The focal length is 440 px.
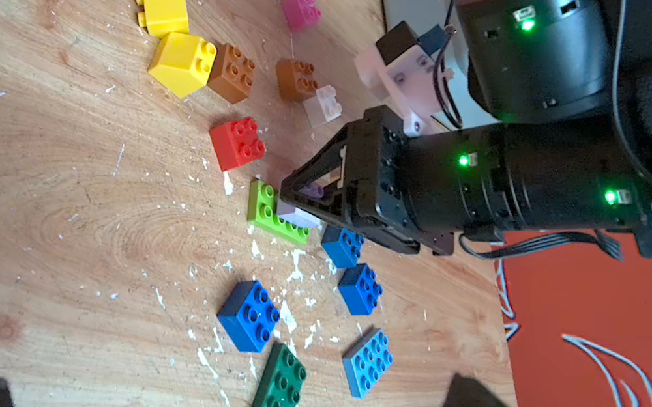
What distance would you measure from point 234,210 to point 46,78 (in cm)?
15.9

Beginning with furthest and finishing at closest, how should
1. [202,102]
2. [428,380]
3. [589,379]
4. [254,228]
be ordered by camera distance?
[589,379], [428,380], [254,228], [202,102]

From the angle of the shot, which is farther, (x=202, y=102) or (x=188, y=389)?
(x=202, y=102)

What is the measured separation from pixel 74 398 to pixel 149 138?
14.7 centimetres

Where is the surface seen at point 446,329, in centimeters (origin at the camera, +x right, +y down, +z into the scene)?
(14.0, 14.2, 61.5)

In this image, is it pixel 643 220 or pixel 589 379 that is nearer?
pixel 643 220

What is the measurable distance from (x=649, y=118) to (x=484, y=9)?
0.272 feet

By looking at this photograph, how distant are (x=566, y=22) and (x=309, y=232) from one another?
24.4 centimetres

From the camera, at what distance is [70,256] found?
21.6cm

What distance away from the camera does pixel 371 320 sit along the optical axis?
0.47m

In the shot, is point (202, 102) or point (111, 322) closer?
point (111, 322)

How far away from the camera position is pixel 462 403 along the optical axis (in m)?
0.10

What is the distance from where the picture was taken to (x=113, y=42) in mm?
257

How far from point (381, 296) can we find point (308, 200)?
0.627 feet

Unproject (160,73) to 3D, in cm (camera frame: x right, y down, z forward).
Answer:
(-11.3, -8.3, 27.8)

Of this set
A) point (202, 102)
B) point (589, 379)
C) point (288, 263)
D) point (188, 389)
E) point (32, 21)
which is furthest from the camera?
point (589, 379)

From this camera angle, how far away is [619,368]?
0.77m

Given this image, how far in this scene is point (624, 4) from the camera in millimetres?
215

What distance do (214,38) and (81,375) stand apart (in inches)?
9.84

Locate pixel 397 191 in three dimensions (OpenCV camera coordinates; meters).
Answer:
(0.042, -0.009, 0.298)

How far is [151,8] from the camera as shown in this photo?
0.27m

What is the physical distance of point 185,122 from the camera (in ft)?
0.98

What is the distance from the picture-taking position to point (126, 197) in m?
0.25
